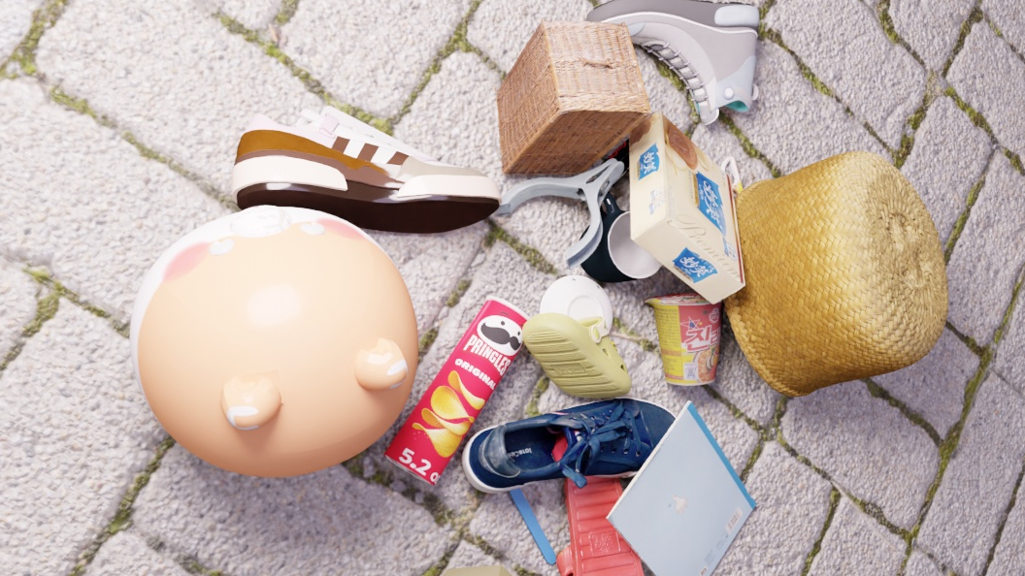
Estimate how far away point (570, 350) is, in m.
1.036
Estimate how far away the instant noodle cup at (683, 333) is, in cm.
117.0
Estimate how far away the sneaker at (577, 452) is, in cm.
106.3
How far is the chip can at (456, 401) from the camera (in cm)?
103.3
